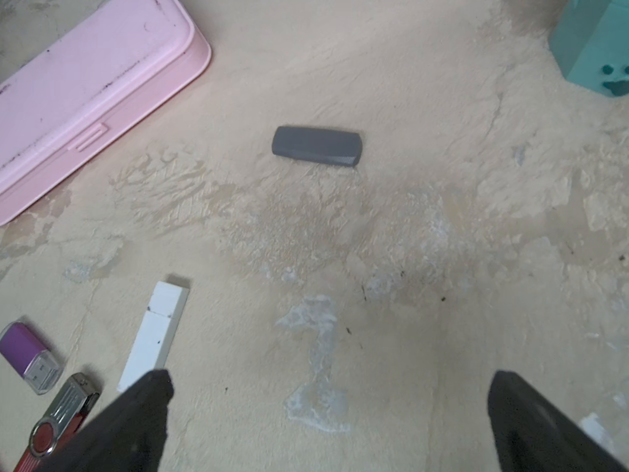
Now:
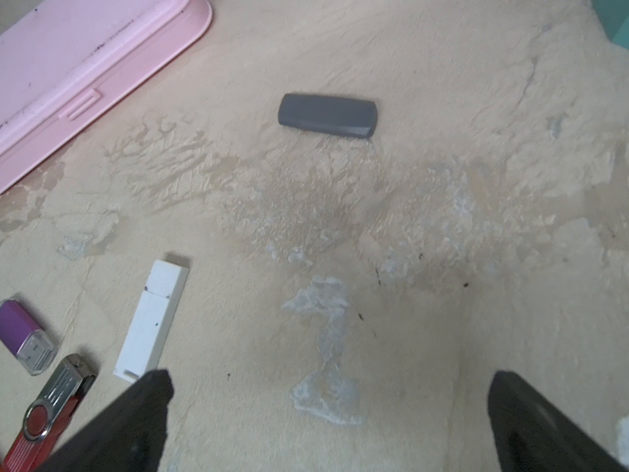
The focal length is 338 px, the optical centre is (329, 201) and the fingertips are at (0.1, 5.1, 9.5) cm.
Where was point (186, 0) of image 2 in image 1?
[188, 42]
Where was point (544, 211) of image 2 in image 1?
[511, 231]
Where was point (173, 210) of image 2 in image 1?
[174, 235]
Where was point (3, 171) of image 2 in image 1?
[13, 200]
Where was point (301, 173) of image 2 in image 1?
[293, 199]
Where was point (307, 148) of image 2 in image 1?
[298, 175]
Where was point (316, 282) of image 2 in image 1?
[307, 299]
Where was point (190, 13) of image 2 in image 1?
[191, 54]
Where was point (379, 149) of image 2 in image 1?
[363, 176]
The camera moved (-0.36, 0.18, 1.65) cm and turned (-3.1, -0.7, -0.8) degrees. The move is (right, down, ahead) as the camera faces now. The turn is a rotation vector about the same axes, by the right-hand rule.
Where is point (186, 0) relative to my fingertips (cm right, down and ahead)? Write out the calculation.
In image 1: (188, 42)
Lens distortion: small
With the camera's turn undone = (188, 42) rotated by (3.1, 0.7, 0.8) degrees = (191, 18)
Disparity in y = 18 - 0 = 18 px
Pixels from centre = 18 - 201 = -183 px
Depth = (focal length * move down - pixels from centre * move ahead) / disparity = (338 * 0.18 - (-183) * 1.65) / 18 = (60.84 - (-301.95)) / 18 = 362.79 / 18 = 20.2 cm
Right of the camera ~ -8.6 cm
Down from the camera ~ -11.3 cm
From the fingertips = (right, down, depth) - fingertips = (-8.6, -11.3, 20.2) - (0.1, 5.1, 9.5) = (-8.7, -16.4, 10.7) cm
Is that point where the fingertips would close? no
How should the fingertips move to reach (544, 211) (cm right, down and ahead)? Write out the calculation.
In image 1: (511, 231)
Lens distortion: small
With the camera's turn undone = (511, 231) rotated by (3.1, 0.7, 0.8) degrees = (515, 215)
Disparity in x = 515 - 544 = -29 px
Pixels from centre = 515 - 329 = 186 px
Depth = (focal length * move right - pixels from centre * move ahead) / disparity = (338 * (-0.36) - 186 * 1.65) / (-29) = (-121.68 - 306.9) / (-29) = -428.58 / (-29) = 14.8 cm
Right of the camera = (x - centre x) * depth / focal length = (544 - 329) * 14.8 / 338 = 9.4 cm
Down from the camera = (y - centre y) * depth / focal length = (211 - 201) * 14.8 / 338 = 0.4 cm
From the fingertips = (right, down, depth) - fingertips = (9.4, 0.4, 14.8) - (0.1, 5.1, 9.5) = (9.3, -4.7, 5.3) cm
Is that point where the fingertips would close? no
